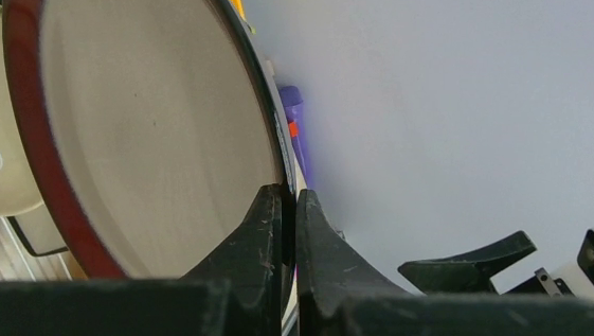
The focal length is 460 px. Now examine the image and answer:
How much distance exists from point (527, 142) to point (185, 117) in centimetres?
70.8

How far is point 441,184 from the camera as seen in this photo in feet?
2.749

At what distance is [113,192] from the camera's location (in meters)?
0.232

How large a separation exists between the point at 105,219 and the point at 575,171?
74.3 centimetres

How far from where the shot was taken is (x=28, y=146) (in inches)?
9.30

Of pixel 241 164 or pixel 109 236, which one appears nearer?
pixel 241 164

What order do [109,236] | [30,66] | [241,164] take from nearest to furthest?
1. [241,164]
2. [30,66]
3. [109,236]

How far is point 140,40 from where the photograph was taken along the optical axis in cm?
18.3

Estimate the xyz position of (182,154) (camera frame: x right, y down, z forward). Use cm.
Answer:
(-4.8, -0.6, 19.1)

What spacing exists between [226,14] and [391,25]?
0.672 metres

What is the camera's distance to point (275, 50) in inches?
33.34

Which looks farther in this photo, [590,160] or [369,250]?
[369,250]

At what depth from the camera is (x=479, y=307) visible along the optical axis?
33 mm

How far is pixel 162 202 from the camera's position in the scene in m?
0.209

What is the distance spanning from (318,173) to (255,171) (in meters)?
0.766

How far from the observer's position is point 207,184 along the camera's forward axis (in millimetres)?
186

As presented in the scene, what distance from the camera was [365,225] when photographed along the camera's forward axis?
0.936m

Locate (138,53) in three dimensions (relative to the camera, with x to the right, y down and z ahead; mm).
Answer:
(-66, -48, 187)

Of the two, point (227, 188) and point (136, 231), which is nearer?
point (227, 188)

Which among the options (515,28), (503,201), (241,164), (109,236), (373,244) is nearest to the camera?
(241,164)

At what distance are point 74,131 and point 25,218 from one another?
0.564 feet

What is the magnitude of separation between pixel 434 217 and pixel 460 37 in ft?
1.102

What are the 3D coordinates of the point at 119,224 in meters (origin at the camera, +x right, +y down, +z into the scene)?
(-0.093, 0.029, 0.238)
